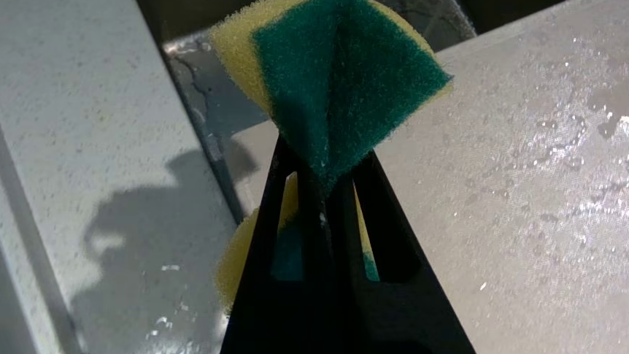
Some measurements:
countertop position in the image: (x=52, y=105)
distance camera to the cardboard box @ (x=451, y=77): not in the image
